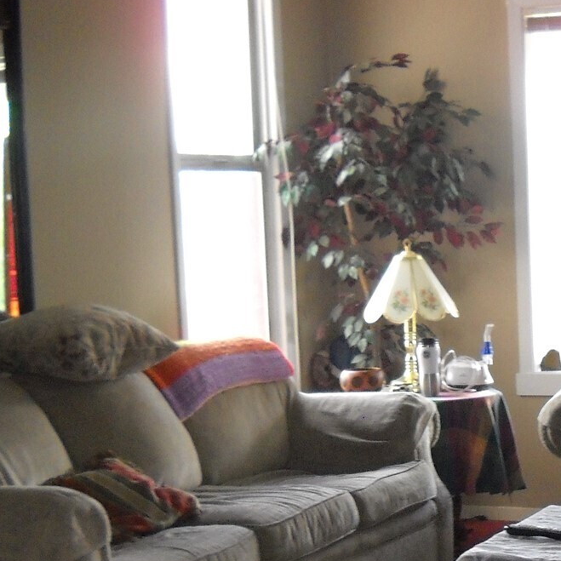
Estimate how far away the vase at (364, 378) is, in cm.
592.0
